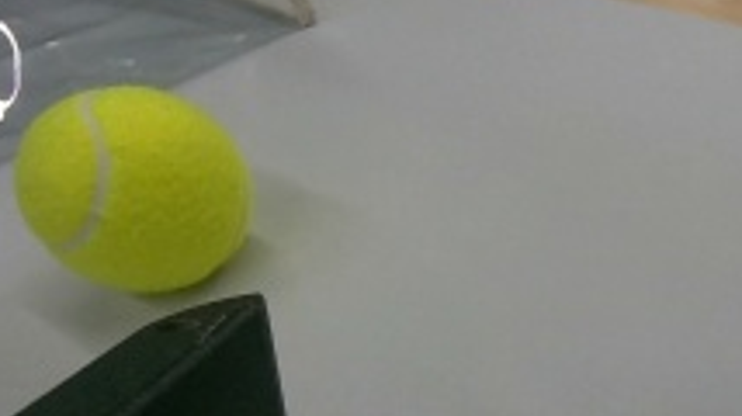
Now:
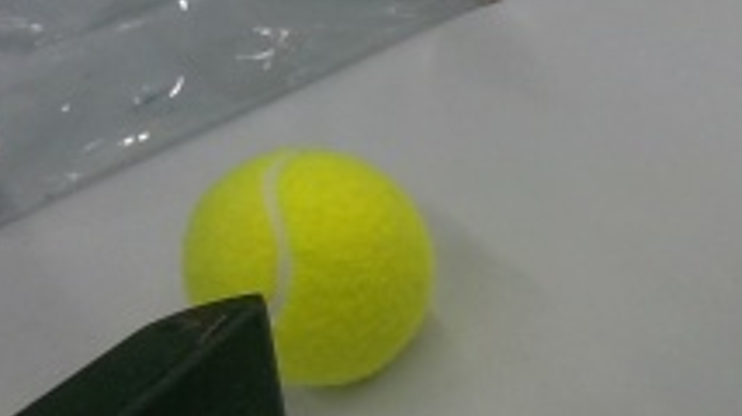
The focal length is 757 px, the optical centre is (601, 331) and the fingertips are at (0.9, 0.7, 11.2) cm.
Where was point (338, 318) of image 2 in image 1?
[156, 204]
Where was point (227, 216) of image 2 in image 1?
[49, 130]
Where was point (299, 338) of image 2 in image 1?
[125, 224]
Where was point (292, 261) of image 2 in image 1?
[109, 156]
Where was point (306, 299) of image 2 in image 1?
[126, 187]
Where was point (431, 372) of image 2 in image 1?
[258, 279]
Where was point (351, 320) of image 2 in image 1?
[169, 207]
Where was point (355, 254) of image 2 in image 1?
[166, 150]
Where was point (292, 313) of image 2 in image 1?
[115, 200]
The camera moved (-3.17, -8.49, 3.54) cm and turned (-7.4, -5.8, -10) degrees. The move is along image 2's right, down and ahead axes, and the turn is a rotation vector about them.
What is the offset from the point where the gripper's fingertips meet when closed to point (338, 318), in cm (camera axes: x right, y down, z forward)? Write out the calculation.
Same point in image 1: (156, 204)
Lens distortion: small
With the camera's turn undone = (156, 204) rotated by (7.4, 5.8, 10) degrees = (276, 42)
Parallax in y = 42 - 318 = -276 px
Pixels from centre = 42 - 331 = -289 px
Depth = (focal length * move down - pixels from centre * move ahead) / parallax = (757 * (-8.49) - (-289) * 3.54) / (-276) = (-6426.93 - (-1023.06)) / (-276) = -5403.87 / (-276) = 19.6 cm
Right of the camera = (x - centre x) * depth / focal length = (338 - 601) * 19.6 / 757 = -6.8 cm
Down from the camera = (y - centre y) * depth / focal length = (318 - 331) * 19.6 / 757 = -0.3 cm
Offset = (right, down, depth) - fingertips = (-6.8, -0.3, 19.6) - (0.9, 0.7, 11.2) = (-7.7, -1.0, 8.4) cm
Would closing now pinch that exact spot? no
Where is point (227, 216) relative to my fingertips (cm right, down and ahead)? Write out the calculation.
Same point in image 1: (49, 130)
Lens distortion: small
With the camera's turn undone = (49, 130) rotated by (7.4, 5.8, 10) degrees = (184, -49)
Parallax in y = -49 - 216 = -265 px
Pixels from centre = -49 - 331 = -380 px
Depth = (focal length * move down - pixels from centre * move ahead) / parallax = (757 * (-8.49) - (-380) * 3.54) / (-265) = (-6426.93 - (-1345.2)) / (-265) = -5081.73 / (-265) = 19.2 cm
Right of the camera = (x - centre x) * depth / focal length = (227 - 601) * 19.2 / 757 = -9.5 cm
Down from the camera = (y - centre y) * depth / focal length = (216 - 331) * 19.2 / 757 = -2.9 cm
Offset = (right, down, depth) - fingertips = (-9.5, -2.9, 19.2) - (0.9, 0.7, 11.2) = (-10.4, -3.6, 8.0) cm
Would closing now pinch that exact spot? no
